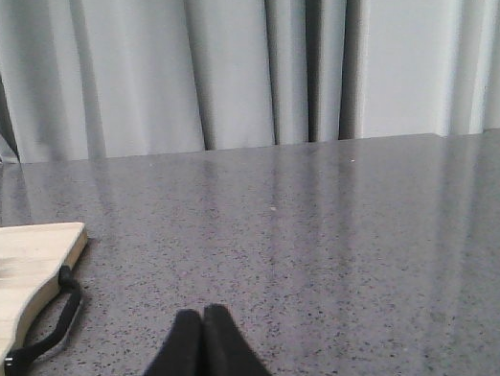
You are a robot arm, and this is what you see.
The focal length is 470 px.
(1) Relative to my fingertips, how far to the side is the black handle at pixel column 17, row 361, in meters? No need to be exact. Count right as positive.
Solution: -0.10
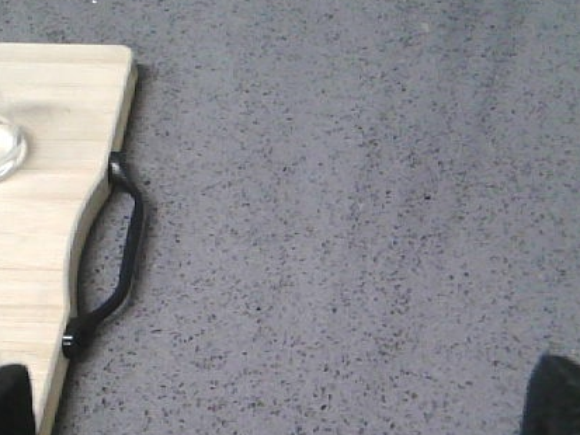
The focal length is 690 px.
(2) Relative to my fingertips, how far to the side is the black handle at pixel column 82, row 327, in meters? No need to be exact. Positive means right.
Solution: -0.09
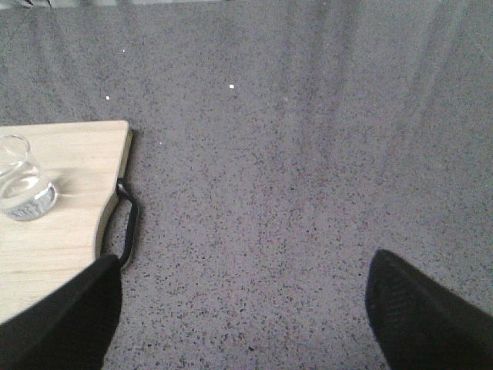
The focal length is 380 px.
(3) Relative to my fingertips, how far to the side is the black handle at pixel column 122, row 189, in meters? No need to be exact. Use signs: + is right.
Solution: -0.12
